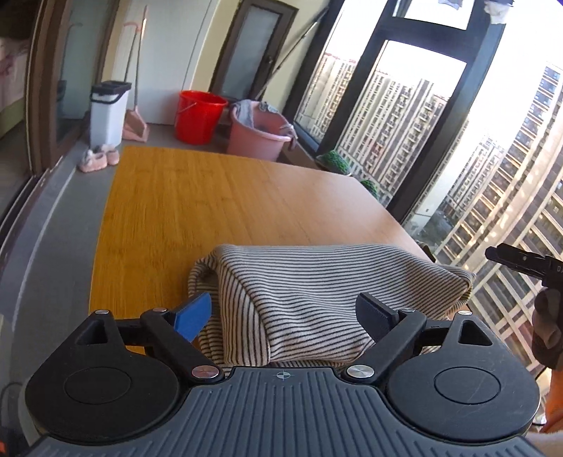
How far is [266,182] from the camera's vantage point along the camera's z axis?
43.3 cm

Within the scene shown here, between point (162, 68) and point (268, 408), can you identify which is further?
point (162, 68)

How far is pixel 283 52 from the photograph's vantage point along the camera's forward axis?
166.2cm

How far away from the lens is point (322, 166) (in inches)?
59.18

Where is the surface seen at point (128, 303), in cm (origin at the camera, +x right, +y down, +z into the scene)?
(-12.5, 5.8, 18.4)

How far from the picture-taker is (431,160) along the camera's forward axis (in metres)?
0.91

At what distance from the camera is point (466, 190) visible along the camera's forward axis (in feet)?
2.80

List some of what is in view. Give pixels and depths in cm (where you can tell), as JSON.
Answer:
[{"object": "wooden table", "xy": [197, 204], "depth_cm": 32.4}, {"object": "pink tub", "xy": [259, 135], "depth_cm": 147.0}, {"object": "striped garment", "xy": [317, 292]}, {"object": "red bucket", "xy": [199, 116], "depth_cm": 151.4}]

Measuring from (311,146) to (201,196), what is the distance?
1493 mm

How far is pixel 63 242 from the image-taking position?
27.87 inches

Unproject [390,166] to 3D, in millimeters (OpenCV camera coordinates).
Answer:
(538, -327, 1183)

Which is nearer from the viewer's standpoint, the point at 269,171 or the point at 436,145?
the point at 269,171

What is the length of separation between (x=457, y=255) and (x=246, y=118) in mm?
1516

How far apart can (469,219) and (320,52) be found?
5.323 feet

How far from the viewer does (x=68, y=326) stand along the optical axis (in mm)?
529

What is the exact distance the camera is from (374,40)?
3.729 ft

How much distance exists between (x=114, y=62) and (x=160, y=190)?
174.1cm

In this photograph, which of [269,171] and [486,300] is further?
[486,300]
